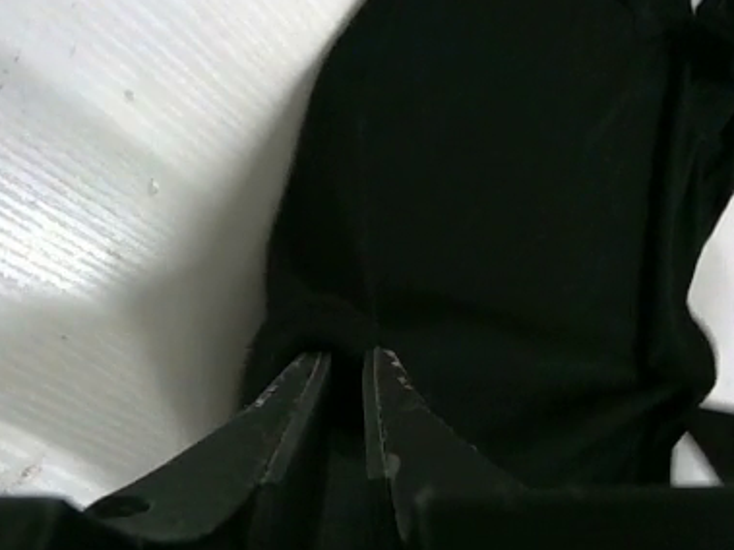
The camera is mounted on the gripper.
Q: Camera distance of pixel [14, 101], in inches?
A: roughly 7.0 inches
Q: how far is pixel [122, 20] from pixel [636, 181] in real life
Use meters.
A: roughly 0.313 meters
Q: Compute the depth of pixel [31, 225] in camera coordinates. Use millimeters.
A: roughly 182 millimeters
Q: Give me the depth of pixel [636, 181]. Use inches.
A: roughly 16.7 inches
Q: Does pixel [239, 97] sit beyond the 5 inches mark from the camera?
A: yes
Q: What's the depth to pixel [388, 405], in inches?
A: roughly 4.3 inches
